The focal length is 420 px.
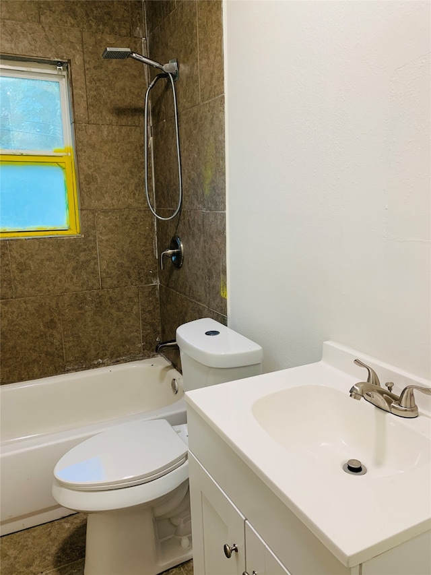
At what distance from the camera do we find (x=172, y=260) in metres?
2.29

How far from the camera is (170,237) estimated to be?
7.60 ft

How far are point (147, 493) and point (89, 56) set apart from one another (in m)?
2.15

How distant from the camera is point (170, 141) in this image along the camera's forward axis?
2.17 meters

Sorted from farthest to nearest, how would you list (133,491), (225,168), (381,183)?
(225,168) > (133,491) > (381,183)

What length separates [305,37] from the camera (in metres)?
1.16

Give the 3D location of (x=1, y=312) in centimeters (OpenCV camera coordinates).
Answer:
(-115, 13, 224)

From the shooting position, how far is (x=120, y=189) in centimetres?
243

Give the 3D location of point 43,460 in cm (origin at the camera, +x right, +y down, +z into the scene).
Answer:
(-72, 73, 175)

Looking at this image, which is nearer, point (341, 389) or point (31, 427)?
point (341, 389)

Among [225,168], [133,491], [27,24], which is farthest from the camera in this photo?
[27,24]

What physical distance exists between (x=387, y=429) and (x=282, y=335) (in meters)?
0.54

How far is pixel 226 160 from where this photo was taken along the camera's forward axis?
1625mm

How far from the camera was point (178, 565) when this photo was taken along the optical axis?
1602 millimetres

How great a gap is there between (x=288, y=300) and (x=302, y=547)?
78 centimetres

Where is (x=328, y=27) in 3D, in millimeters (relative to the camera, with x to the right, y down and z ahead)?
(295, -676, 1080)

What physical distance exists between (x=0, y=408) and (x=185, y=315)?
109 centimetres

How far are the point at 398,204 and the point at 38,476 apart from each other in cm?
172

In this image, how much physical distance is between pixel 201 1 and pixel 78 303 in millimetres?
1632

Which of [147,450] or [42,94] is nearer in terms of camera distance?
[147,450]

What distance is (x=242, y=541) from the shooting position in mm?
857

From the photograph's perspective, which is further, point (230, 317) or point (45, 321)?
point (45, 321)

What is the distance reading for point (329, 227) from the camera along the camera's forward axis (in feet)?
3.73
